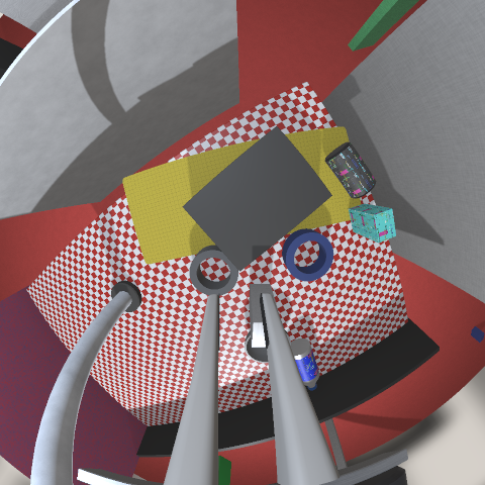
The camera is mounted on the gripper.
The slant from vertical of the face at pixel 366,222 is 0°.
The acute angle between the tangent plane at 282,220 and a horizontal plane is 0°.
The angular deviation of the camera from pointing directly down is 13°.
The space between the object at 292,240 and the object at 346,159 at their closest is 110 millimeters.
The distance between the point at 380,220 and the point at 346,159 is 142 millimeters.
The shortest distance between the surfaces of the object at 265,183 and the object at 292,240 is 33 millimeters.
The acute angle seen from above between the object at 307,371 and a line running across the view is 67°.
